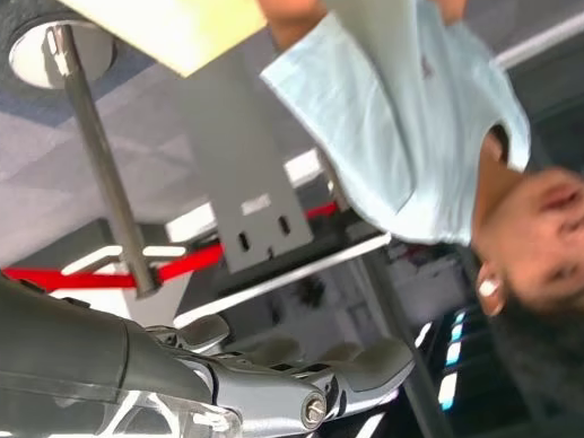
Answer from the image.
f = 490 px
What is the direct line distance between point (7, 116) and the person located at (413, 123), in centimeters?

Approximately 174.7 cm.

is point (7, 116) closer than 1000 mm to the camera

no

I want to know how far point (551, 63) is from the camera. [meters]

Maybe 3.491 m.

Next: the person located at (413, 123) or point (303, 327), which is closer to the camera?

Closer: the person located at (413, 123)

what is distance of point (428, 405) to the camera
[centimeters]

326.8 cm.

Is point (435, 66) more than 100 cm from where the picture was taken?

no

